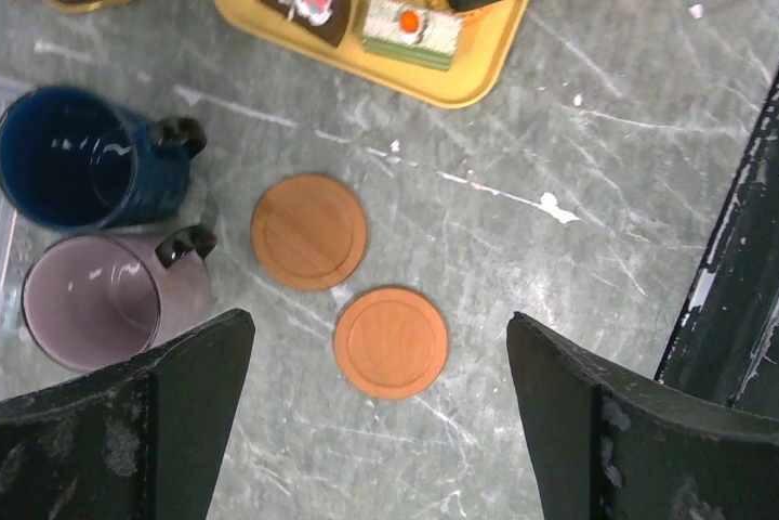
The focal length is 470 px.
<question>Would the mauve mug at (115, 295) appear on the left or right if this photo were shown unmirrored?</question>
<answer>left</answer>
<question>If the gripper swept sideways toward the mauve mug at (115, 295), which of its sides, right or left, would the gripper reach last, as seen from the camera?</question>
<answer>left</answer>
